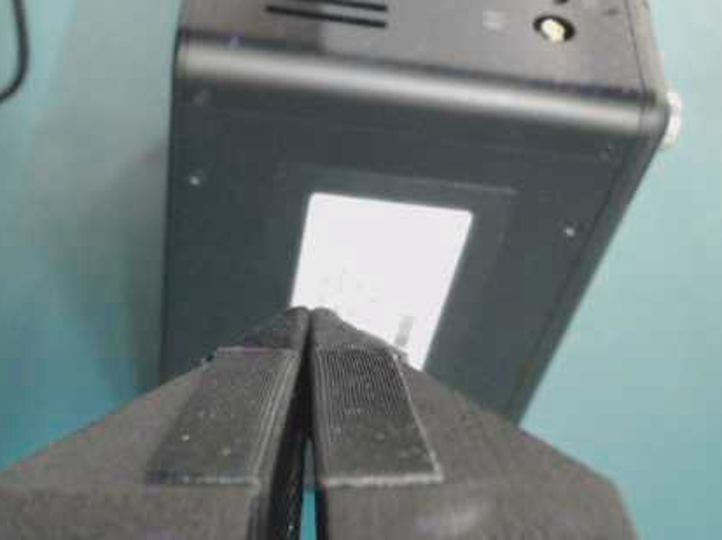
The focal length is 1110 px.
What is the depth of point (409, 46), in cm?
26.3
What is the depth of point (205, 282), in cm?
31.3
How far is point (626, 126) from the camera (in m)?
0.266
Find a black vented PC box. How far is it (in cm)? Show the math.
Pixel: (420, 119)
Edges: (171, 131), (653, 154)
Span in pixels = √((653 - 171)² + (154 - 131)²) = 483 px
Actual span ≈ 11.8 cm
Depth = focal length × actual span / span in pixels = 1110 × 11.8 / 483 = 27.1 cm
